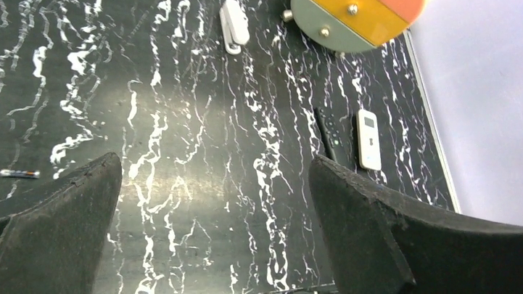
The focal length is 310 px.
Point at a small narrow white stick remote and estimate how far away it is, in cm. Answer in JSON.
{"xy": [366, 117], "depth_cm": 68.6}
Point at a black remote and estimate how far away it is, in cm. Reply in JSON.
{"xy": [328, 131], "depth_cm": 65.5}
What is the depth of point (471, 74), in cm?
79.9
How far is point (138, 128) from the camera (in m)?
0.494
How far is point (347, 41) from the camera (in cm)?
67.4
